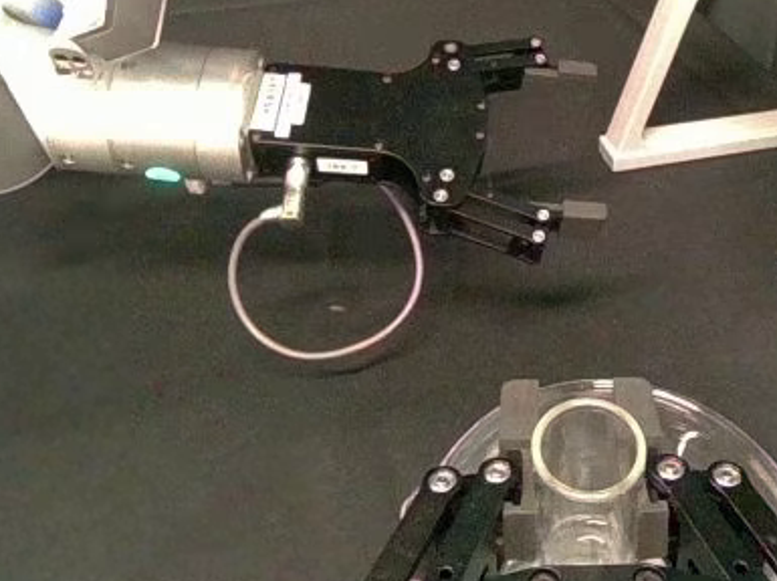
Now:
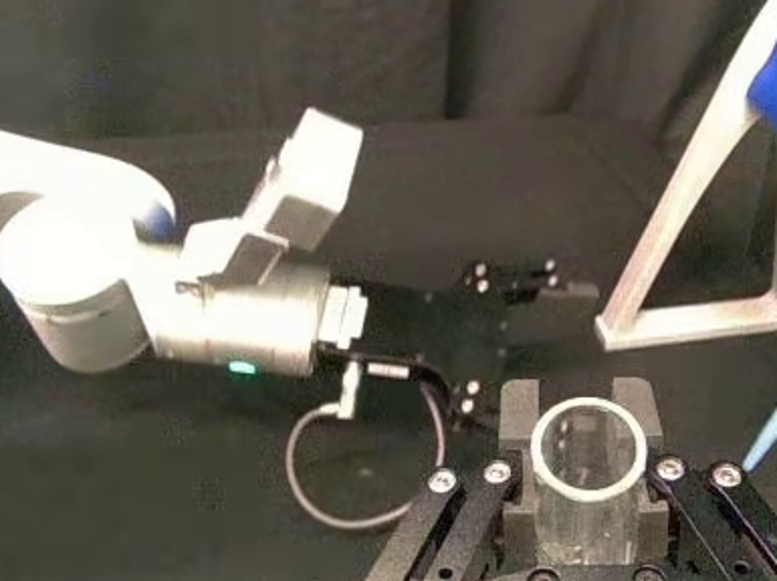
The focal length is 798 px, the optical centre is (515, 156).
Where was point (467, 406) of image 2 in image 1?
[441, 196]
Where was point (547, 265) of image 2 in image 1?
[533, 42]
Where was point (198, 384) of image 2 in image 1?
[139, 232]
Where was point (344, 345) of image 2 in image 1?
[283, 134]
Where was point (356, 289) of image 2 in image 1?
[296, 75]
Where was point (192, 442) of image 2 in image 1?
[132, 290]
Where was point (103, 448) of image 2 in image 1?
[27, 302]
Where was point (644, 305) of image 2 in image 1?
[653, 120]
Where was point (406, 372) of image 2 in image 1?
[365, 168]
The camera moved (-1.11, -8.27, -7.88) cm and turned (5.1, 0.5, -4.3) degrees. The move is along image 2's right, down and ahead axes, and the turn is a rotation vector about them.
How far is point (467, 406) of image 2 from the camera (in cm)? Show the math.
Same point in image 1: (441, 196)
Lens distortion: small
Without the rotation = (441, 196) rotated by (-5.1, -0.5, 4.3) degrees = (428, 262)
Shift in y = 262 - 406 = -144 px
Pixels from centre = 262 - 156 = 106 px
Depth = (focal length * move down - pixels from centre * move ahead) / shift = (798 * (-8.27) - 106 * (-7.88)) / (-144) = (-6599.46 - (-835.28)) / (-144) = -5764.18 / (-144) = 40.0 cm
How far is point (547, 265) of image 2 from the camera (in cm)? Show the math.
Same point in image 1: (533, 42)
Lens distortion: small
Without the rotation = (533, 42) rotated by (-5.1, -0.5, 4.3) degrees = (532, 115)
Shift in y = 115 - 265 = -150 px
Pixels from centre = 115 - 156 = -41 px
Depth = (focal length * move down - pixels from centre * move ahead) / shift = (798 * (-8.27) - (-41) * (-7.88)) / (-150) = (-6599.46 - 323.08) / (-150) = -6922.54 / (-150) = 46.2 cm
